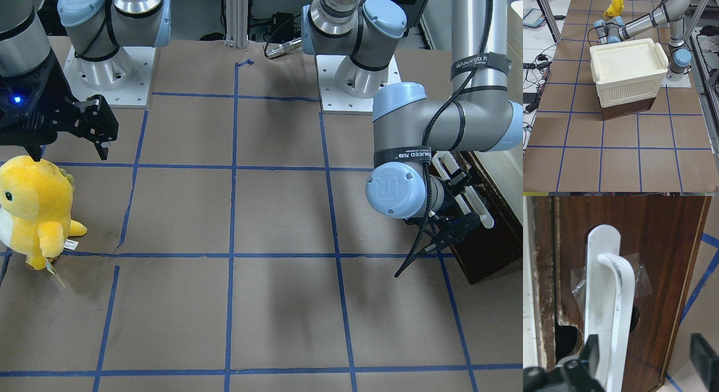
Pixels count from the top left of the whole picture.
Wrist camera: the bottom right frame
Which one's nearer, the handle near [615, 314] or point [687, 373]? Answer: The nearer one is the handle near [615, 314].
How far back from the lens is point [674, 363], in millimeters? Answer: 317 millimeters, roughly.
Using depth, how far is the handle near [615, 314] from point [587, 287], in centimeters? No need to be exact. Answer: 3 centimeters
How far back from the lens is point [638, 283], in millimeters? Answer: Roughly 176 millimeters from the viewpoint.
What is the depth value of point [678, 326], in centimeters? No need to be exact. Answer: About 29 centimeters from the camera.
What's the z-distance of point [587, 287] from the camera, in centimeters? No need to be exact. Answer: Maybe 15 centimeters.
